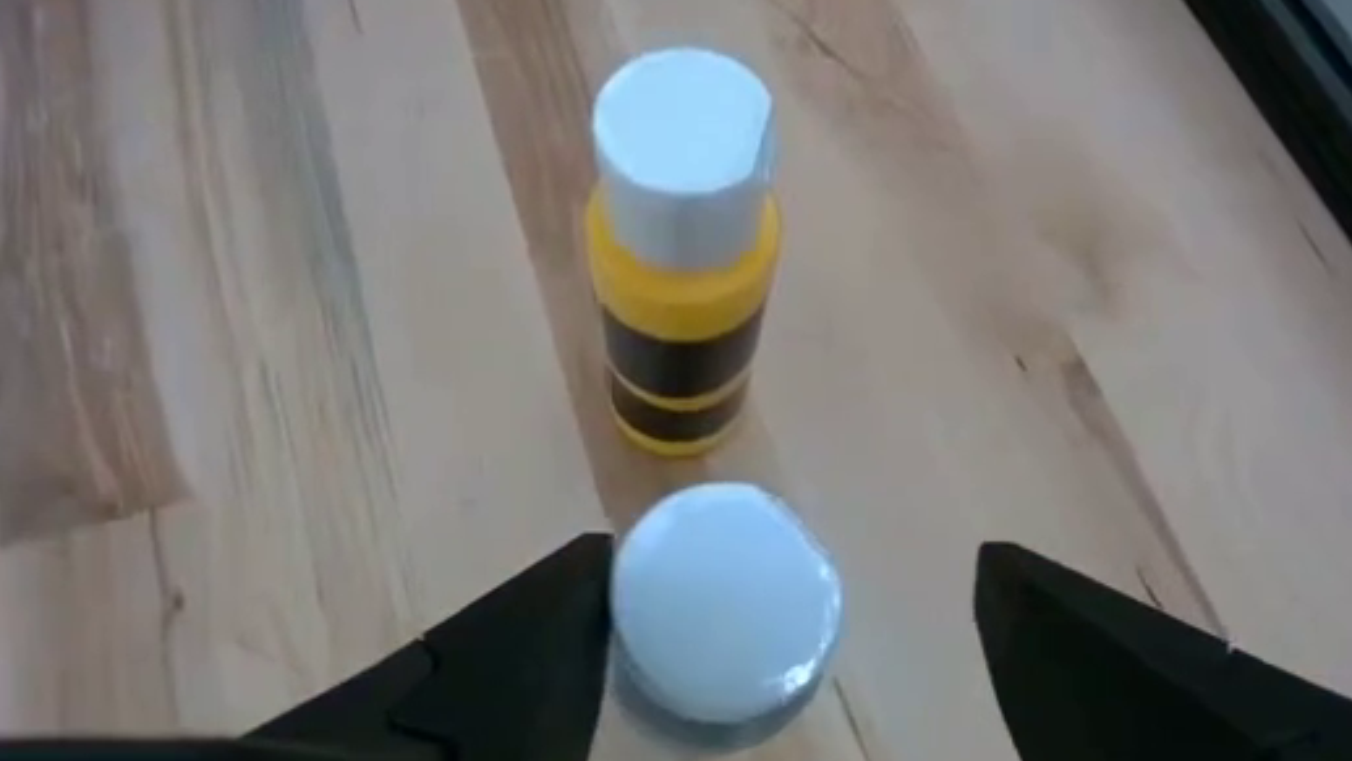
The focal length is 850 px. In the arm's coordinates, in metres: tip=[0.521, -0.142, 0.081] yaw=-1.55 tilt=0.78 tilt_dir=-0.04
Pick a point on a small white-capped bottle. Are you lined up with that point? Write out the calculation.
Small white-capped bottle: pixel (720, 602)
Where the gripper would land if lowered straight down: (802, 573)
Error right in the image ≈ -0.011 m
Error up in the image ≈ -0.007 m
Image right, in the arm's axes = (cos(yaw), sin(yaw)) = (cos(-1.55), sin(-1.55)) = (0.021, -1.000)
Image up, in the arm's axes = (-sin(yaw), cos(yaw)) = (1.000, 0.021)
Move = error right × image right + error up × image up = -0.011 × (0.021, -1.000) + (-0.007) × (1.000, 0.021) = (-0.007, 0.011) m
Goal = tip + move = (0.521, -0.142) + (-0.007, 0.011) = (0.514, -0.131) m
Length of the move = √((-0.007)² + 0.011²) = 0.013 m
Lined up (within 0.02 m)? 0.013 < 0.02, so yes
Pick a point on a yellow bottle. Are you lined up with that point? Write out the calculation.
Yellow bottle: pixel (678, 278)
Where the gripper would land if lowered straight down: (802, 573)
Error right in the image ≈ -0.017 m
Error up in the image ≈ 0.050 m
Image right, in the arm's axes = (cos(yaw), sin(yaw)) = (cos(-1.55), sin(-1.55)) = (0.021, -1.000)
Image up, in the arm's axes = (-sin(yaw), cos(yaw)) = (1.000, 0.021)
Move = error right × image right + error up × image up = -0.017 × (0.021, -1.000) + 0.050 × (1.000, 0.021) = (0.050, 0.018) m
Goal = tip + move = (0.521, -0.142) + (0.050, 0.018) = (0.571, -0.124) m
Length of the move = √(0.050² + 0.018²) = 0.053 m
Lined up (within 0.02 m)? 0.053 ≥ 0.02, so no
